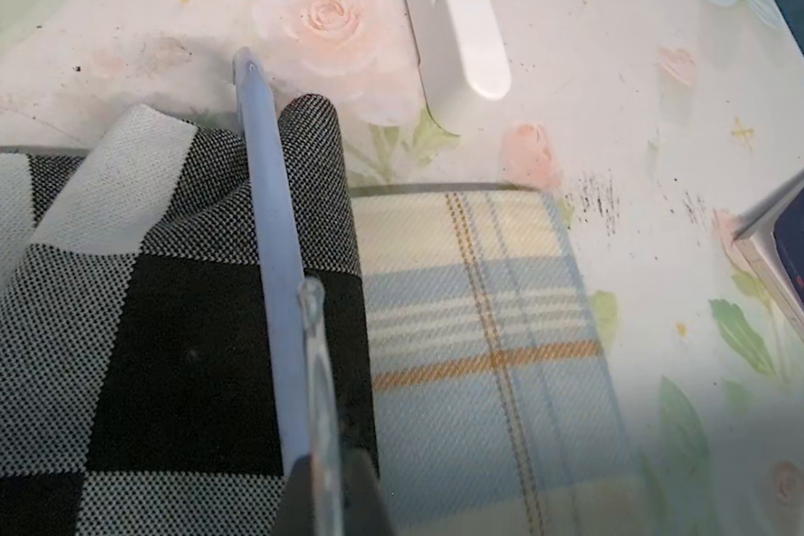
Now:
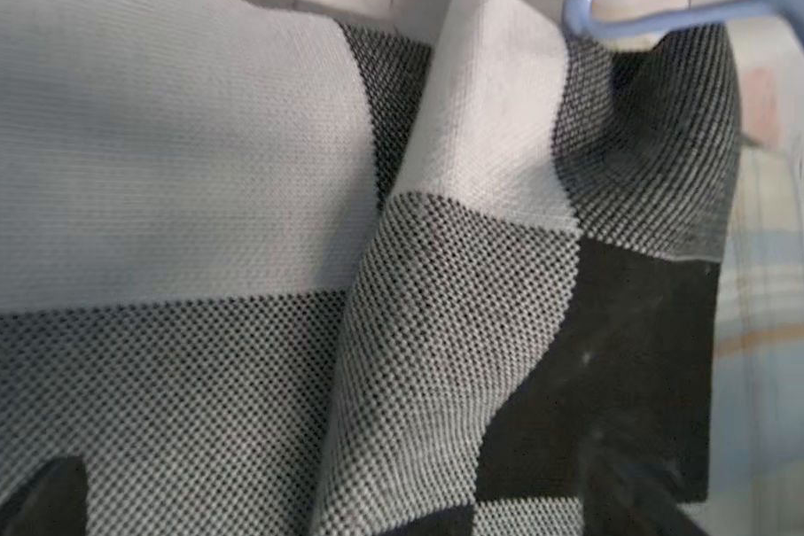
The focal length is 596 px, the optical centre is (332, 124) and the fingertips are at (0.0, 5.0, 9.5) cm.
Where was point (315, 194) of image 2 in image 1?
out of view
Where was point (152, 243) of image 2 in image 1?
out of view
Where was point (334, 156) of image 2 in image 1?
out of view
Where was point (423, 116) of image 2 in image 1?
[56, 200]
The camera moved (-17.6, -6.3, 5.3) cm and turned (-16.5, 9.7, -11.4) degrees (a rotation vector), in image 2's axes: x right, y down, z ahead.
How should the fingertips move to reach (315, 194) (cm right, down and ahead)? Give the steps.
In image 1: out of view, so can't triangulate
Estimated depth: about 15.8 cm
Right of the camera: about -0.5 cm
Down from the camera: about 1.7 cm
From the fingertips = (right, down, depth) - fingertips = (-0.5, 1.7, 15.8) - (0.0, 5.0, 9.5) = (-0.5, -3.3, 6.3) cm
Is that point where the fingertips would close? no
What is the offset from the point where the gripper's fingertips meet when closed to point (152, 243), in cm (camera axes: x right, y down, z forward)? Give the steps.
In image 1: out of view, so can't triangulate
Estimated depth: about 13.6 cm
Right of the camera: about -4.1 cm
Down from the camera: about 2.5 cm
From the fingertips = (right, down, depth) - fingertips = (-4.1, 2.5, 13.6) - (0.0, 5.0, 9.5) = (-4.1, -2.5, 4.1) cm
Is that point where the fingertips would close? no
